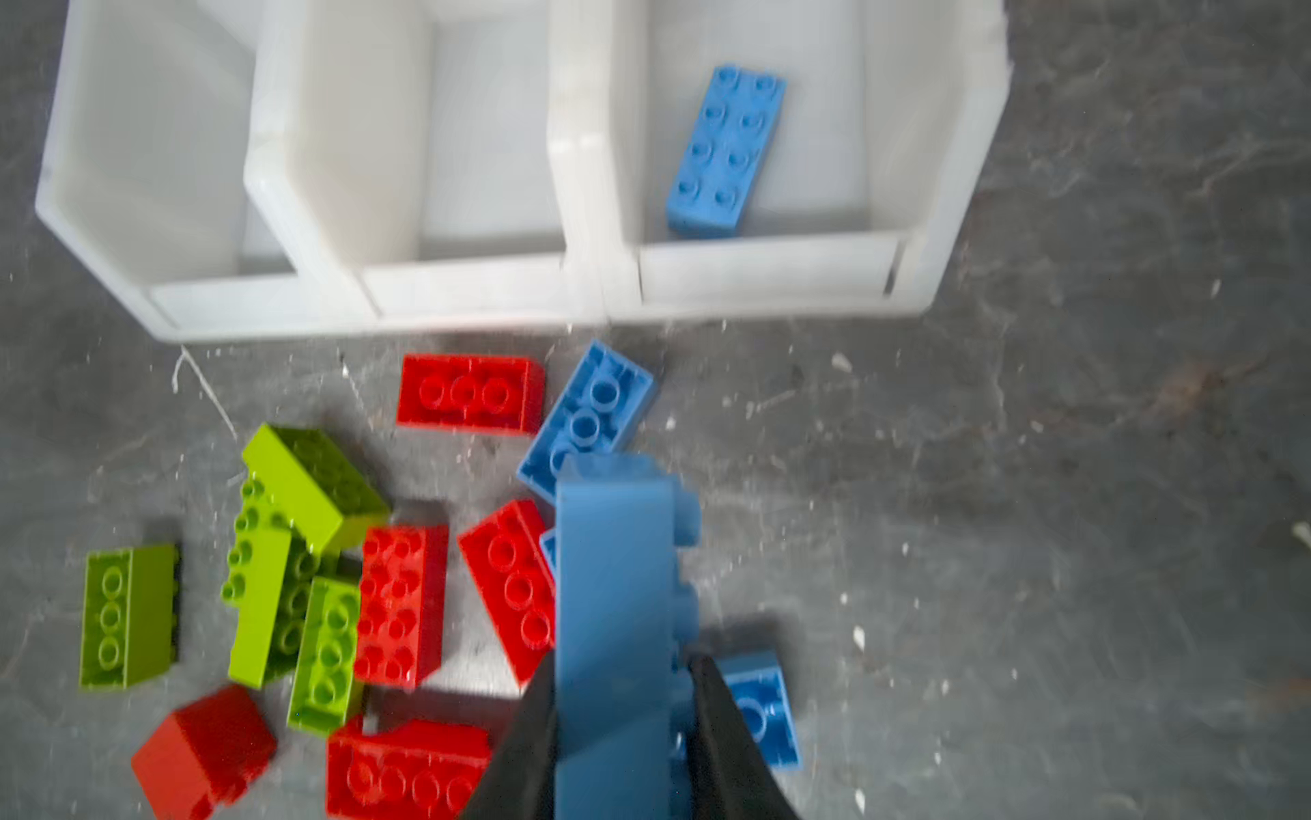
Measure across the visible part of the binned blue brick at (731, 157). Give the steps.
Actual span ≈ 3.1 cm
Edge pixels: (689, 142), (759, 168)
Span in pixels = sqrt((759 - 689)^2 + (168 - 142)^2) = 75 px
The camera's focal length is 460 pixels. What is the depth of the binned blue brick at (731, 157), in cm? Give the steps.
Depth = focal length * actual span / span in pixels = 460 * 3.1 / 75 = 19.0 cm
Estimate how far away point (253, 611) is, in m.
0.207
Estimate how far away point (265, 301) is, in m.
0.213
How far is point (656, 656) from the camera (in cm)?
7.4
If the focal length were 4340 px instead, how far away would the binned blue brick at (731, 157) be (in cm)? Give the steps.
Depth = focal length * actual span / span in pixels = 4340 * 3.1 / 75 = 179.4 cm
